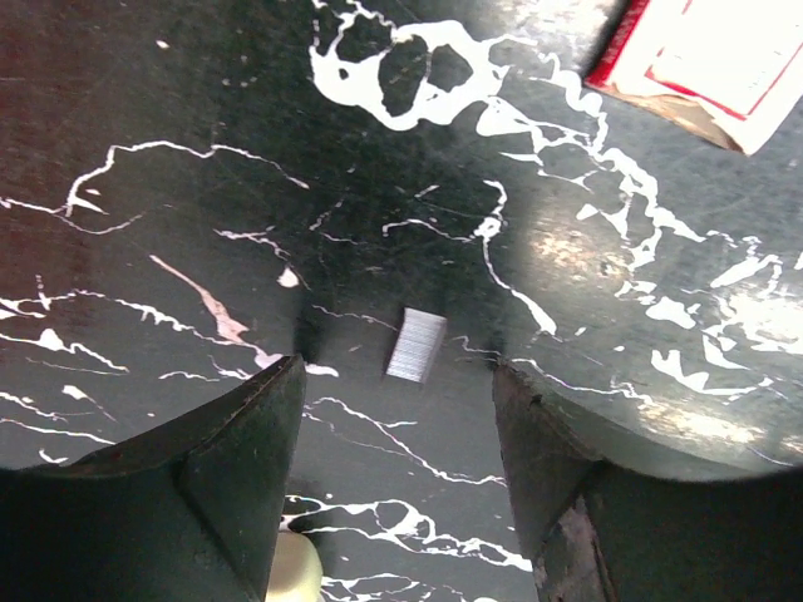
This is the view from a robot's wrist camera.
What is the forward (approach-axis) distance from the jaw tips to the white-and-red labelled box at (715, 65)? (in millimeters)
21 mm

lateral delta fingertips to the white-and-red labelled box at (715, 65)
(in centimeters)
6.6 cm right

